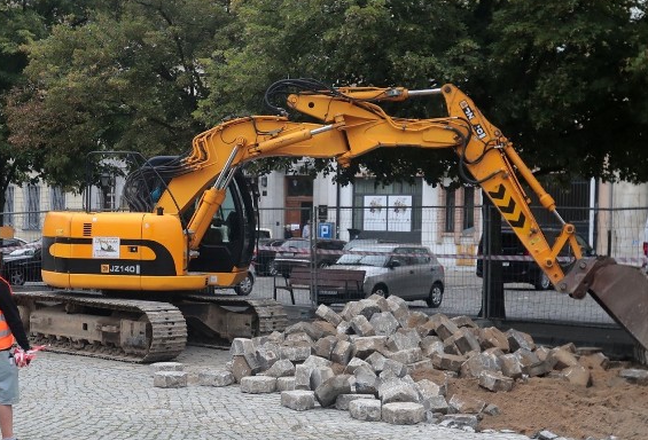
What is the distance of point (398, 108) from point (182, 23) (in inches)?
298

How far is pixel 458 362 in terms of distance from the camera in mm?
11266

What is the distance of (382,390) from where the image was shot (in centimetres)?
1001

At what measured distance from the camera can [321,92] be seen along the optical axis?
44.4ft

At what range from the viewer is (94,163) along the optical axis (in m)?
22.5

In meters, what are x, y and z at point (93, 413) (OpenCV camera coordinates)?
(-2.28, 1.91, 9.77)

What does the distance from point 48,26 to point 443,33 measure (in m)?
12.8

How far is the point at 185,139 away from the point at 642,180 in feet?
30.5

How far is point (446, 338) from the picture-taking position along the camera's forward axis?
12265mm

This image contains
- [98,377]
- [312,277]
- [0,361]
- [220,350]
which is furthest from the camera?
[312,277]

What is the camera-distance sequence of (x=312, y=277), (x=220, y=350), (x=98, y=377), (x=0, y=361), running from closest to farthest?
(x=0, y=361)
(x=98, y=377)
(x=220, y=350)
(x=312, y=277)

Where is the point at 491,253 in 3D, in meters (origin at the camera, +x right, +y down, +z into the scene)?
(2.63, 0.54, 15.81)

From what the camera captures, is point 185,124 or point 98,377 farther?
point 185,124

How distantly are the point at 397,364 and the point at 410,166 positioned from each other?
692cm

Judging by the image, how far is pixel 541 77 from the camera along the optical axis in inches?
572

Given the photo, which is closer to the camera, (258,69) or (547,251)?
(547,251)

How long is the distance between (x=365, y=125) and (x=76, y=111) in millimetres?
9550

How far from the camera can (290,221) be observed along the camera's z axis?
18.5 metres

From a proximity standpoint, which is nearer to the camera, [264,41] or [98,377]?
[98,377]

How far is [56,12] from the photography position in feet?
81.9

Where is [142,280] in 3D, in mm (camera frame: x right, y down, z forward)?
(-2527, 839, 13854)

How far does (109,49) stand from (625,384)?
13376 millimetres

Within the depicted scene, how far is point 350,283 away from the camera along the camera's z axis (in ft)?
57.2
